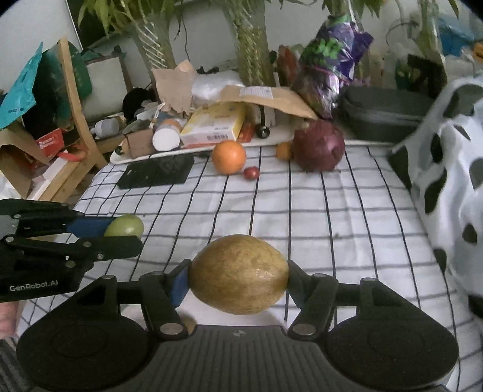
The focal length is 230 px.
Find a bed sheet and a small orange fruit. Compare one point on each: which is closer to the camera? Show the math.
Bed sheet: pixel (349, 223), depth ≈ 24.2 cm
Small orange fruit: pixel (228, 155), depth ≈ 31.6 cm
Compare the depths: 24.2 < 31.6
Answer: bed sheet
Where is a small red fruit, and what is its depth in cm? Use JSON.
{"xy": [252, 173], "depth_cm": 31.9}
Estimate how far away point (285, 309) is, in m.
0.20
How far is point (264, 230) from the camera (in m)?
0.26
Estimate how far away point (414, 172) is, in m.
0.24
